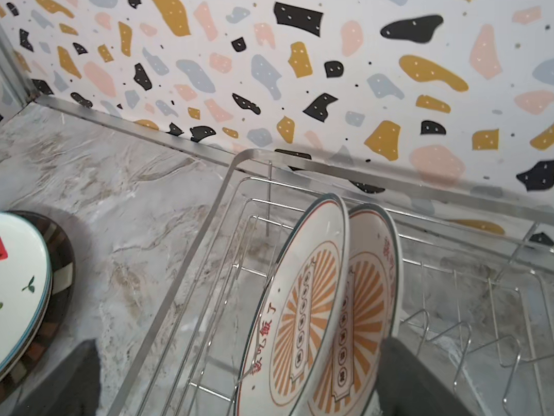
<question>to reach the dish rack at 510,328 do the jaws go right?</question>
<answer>yes</answer>
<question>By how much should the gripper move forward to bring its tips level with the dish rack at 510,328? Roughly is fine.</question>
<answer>17 cm</answer>
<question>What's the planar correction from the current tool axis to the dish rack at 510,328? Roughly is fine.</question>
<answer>26 cm right and 20 cm down</answer>
